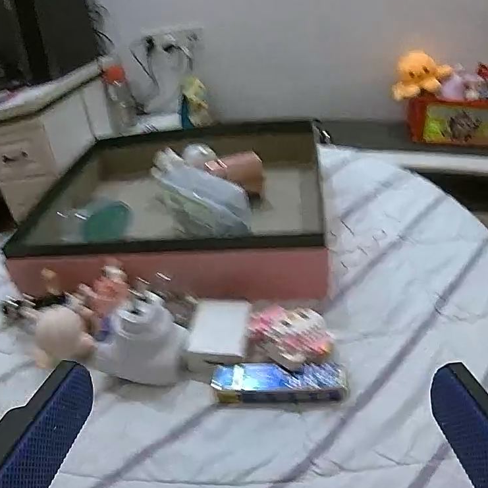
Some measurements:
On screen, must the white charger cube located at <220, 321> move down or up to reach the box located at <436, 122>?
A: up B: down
A
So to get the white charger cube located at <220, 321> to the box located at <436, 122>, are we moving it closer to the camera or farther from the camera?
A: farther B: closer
A
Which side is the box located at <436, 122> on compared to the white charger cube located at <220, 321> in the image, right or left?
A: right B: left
A
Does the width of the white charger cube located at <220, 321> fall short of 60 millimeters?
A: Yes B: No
A
